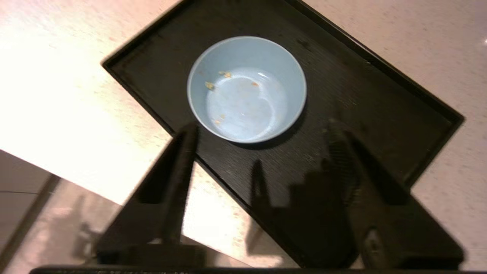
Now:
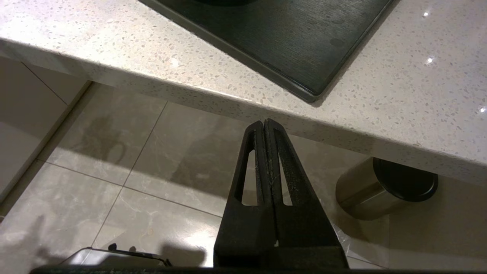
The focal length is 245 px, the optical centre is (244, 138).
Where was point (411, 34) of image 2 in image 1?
[436, 203]
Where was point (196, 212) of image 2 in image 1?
hidden
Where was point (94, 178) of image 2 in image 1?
hidden
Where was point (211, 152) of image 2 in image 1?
hidden
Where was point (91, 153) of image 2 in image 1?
hidden
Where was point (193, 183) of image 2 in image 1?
hidden
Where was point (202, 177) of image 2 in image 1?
hidden
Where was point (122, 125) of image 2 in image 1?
hidden
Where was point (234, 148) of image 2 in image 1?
hidden
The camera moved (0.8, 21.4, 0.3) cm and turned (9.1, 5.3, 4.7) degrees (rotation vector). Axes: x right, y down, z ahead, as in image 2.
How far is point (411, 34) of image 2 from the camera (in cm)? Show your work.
Same point in image 1: (436, 203)
Lens distortion: small
With the camera's turn undone = (436, 203) rotated by (-9.1, -5.3, -4.7) degrees = (416, 226)
Disparity in y = 226 - 34 = 192 px
Pixels from centre = 226 - 138 = 88 px
Depth = (focal length * move down - pixels from centre * move ahead) / disparity = (245 * 21.4 - 88 * 0.3) / 192 = (5243 - 26.4) / 192 = 5216.6 / 192 = 27.2 cm
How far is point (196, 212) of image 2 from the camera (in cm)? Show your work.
Same point in image 1: hidden, so can't triangulate
Estimated depth: about 98.4 cm
